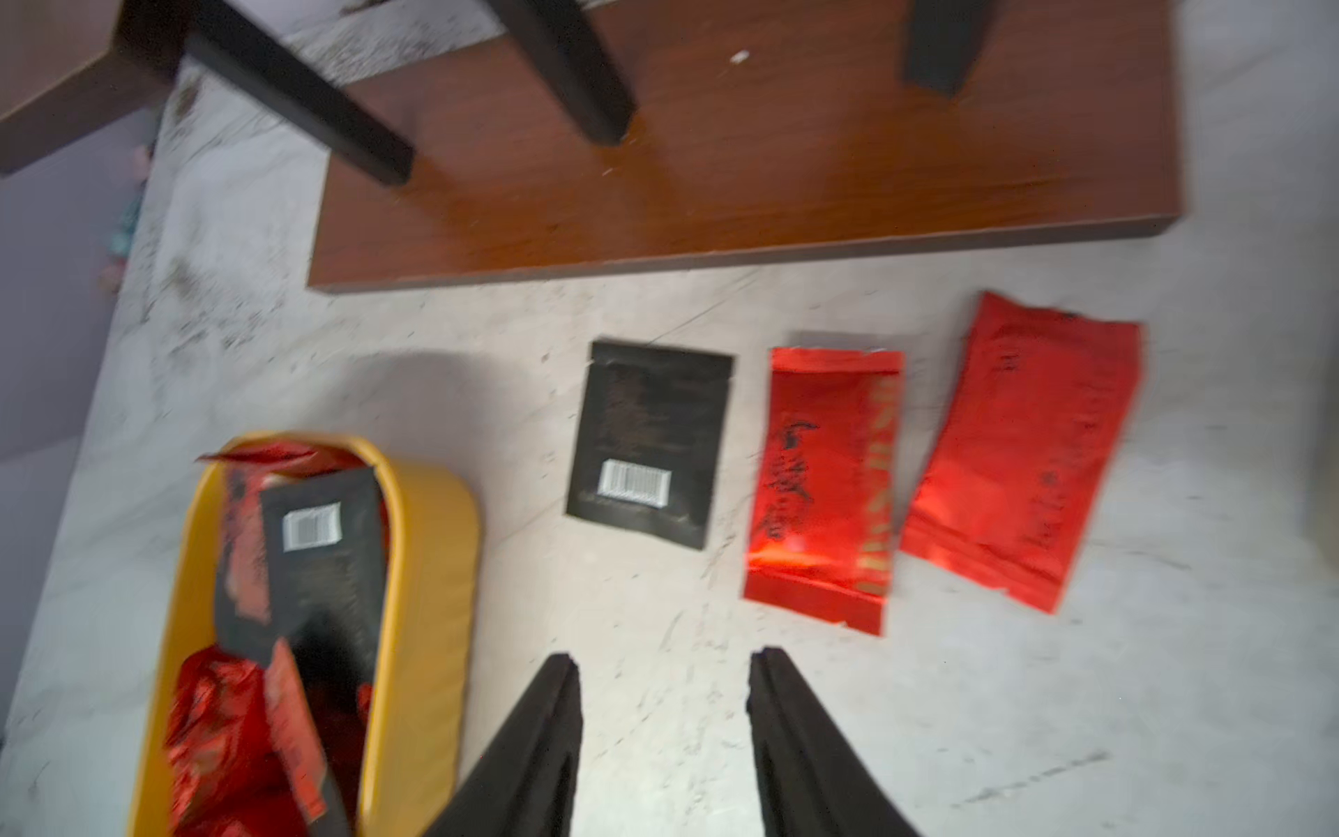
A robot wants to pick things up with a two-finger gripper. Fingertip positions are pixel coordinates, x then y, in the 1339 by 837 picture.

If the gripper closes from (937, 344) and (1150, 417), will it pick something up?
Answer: Yes

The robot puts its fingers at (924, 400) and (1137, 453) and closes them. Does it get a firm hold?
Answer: Yes

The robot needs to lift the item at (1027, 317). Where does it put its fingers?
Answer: [[925, 409], [1119, 485]]

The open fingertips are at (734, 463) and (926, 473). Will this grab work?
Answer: Yes

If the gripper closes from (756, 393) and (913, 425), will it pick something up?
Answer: Yes

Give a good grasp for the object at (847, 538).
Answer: [[739, 465], [918, 492]]

